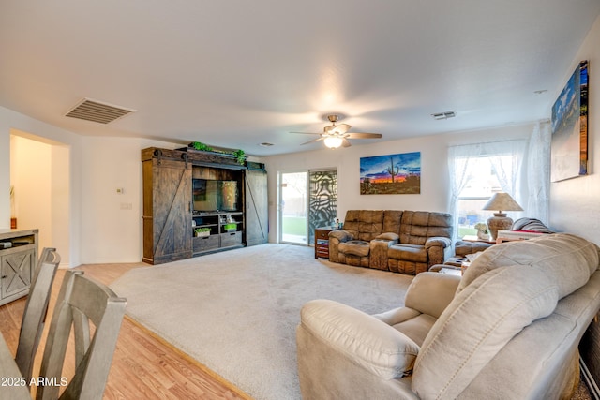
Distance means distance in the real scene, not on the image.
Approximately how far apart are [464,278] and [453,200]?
4.30 metres

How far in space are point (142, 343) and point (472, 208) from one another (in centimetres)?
517

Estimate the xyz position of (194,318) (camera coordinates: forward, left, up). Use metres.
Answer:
(2.80, 1.08, -1.21)

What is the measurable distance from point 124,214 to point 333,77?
15.7 ft

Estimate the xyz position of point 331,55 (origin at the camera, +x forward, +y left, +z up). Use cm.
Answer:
(227, -26, 120)

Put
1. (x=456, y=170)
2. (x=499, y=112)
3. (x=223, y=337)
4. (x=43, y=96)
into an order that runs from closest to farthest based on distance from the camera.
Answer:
1. (x=223, y=337)
2. (x=43, y=96)
3. (x=499, y=112)
4. (x=456, y=170)

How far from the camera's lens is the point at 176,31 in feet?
6.31

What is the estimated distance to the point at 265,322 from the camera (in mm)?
2682

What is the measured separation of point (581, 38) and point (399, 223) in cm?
359

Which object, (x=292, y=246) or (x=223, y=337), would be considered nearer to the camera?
(x=223, y=337)

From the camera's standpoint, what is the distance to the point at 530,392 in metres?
0.80

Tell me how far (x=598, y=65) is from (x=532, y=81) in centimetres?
115

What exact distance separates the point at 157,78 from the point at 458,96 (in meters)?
3.26

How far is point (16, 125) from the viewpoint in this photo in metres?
3.67

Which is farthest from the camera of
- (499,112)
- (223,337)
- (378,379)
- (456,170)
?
(456,170)

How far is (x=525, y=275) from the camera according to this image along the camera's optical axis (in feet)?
2.87

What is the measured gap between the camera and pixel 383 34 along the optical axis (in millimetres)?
1973

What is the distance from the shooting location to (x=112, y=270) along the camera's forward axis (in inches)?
183

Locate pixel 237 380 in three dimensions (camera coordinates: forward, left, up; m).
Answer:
(1.85, 0.42, -1.23)

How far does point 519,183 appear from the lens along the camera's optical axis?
14.3 feet

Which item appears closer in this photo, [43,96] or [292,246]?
[43,96]

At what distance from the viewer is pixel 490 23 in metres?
1.86
